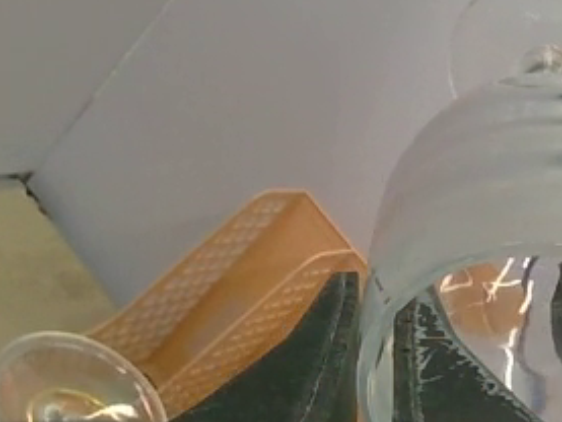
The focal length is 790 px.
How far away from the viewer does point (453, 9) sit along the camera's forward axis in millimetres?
808

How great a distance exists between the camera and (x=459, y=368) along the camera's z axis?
0.314 feet

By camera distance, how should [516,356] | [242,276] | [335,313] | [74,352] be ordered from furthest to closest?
[242,276] → [74,352] → [516,356] → [335,313]

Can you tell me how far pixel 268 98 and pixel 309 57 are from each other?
6.7 cm

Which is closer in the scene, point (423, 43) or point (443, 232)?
point (443, 232)

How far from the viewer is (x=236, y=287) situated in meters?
0.840

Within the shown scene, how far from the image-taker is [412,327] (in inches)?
4.42

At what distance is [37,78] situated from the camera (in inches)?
36.12

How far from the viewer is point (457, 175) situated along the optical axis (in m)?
0.146

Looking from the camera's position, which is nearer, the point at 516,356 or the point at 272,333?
the point at 516,356

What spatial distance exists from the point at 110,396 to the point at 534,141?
0.226 meters

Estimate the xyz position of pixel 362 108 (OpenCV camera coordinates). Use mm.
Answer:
(89, -112, 859)

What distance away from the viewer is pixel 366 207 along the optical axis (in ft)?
2.844

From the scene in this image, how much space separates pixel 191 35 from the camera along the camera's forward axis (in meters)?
0.946

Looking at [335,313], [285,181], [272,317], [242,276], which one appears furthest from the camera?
[285,181]

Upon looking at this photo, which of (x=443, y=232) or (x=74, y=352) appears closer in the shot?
(x=443, y=232)

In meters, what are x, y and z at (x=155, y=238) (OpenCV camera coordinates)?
(-0.145, 0.031, 0.988)

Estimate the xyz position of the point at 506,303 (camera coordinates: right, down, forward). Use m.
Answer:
(0.046, 0.019, 0.159)

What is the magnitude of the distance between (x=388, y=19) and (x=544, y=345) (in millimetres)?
723

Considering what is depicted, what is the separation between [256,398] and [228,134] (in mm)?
853

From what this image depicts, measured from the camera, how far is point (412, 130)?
83.8 cm

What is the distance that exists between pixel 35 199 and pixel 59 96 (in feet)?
0.477
